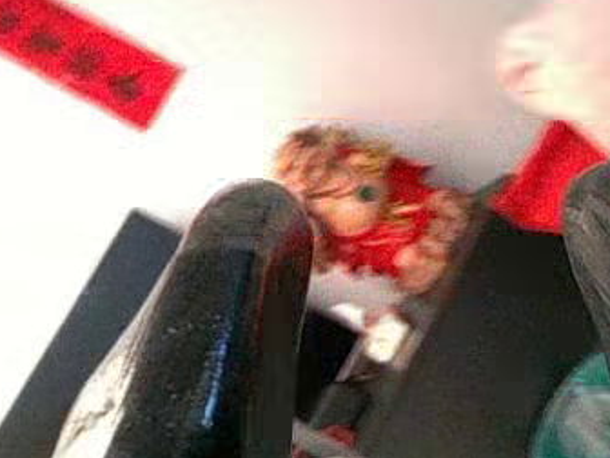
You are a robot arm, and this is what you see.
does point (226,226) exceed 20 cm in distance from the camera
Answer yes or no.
no
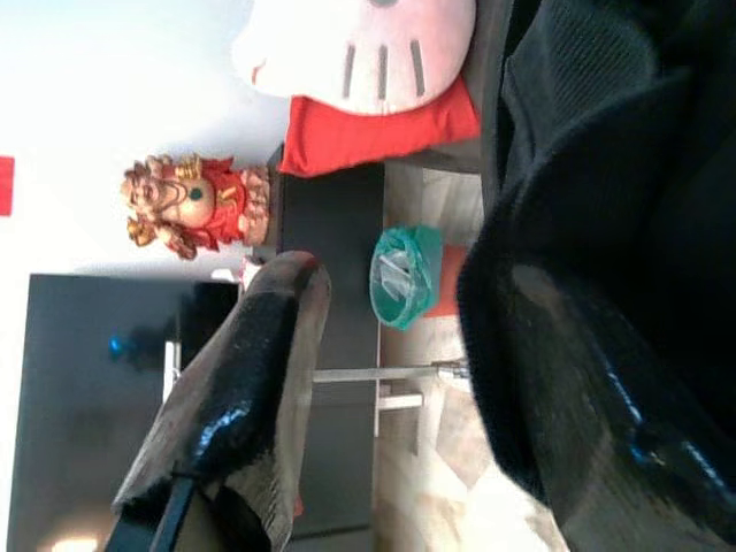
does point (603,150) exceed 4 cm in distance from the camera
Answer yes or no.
yes
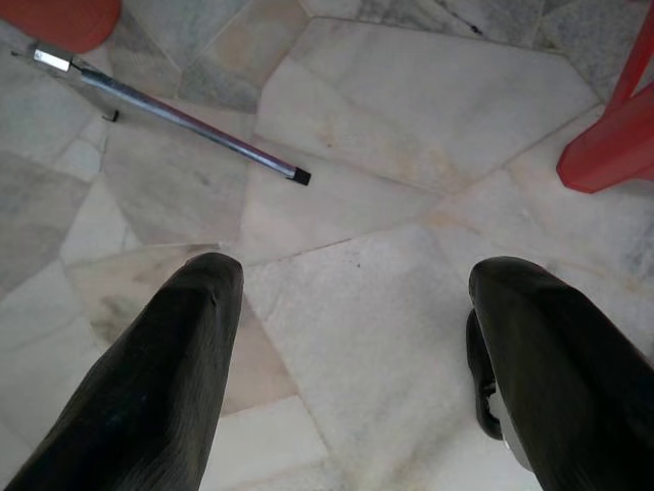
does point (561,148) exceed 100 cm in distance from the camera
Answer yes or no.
no
